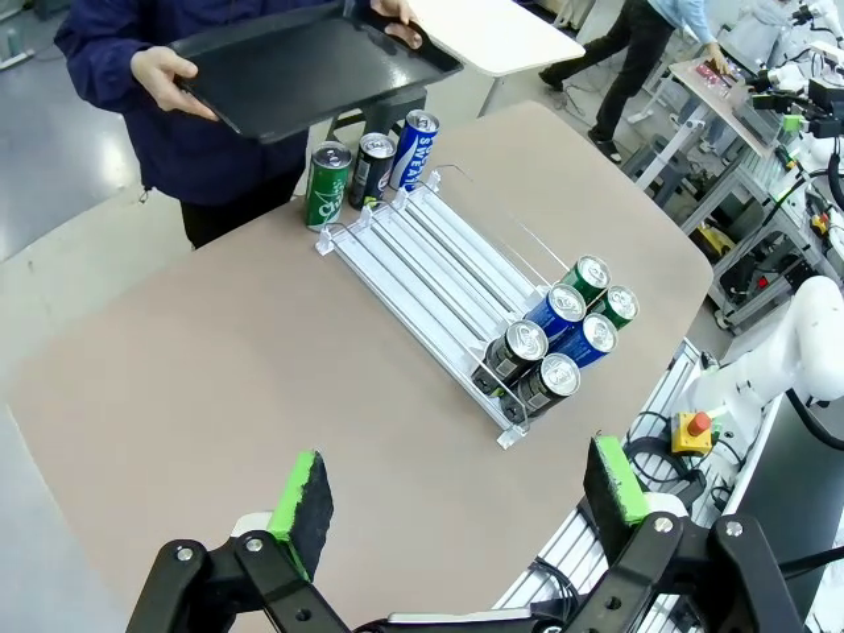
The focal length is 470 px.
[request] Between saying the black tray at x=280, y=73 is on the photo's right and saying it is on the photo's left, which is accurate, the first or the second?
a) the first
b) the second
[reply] b
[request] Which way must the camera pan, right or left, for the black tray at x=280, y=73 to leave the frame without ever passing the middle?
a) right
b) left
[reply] a
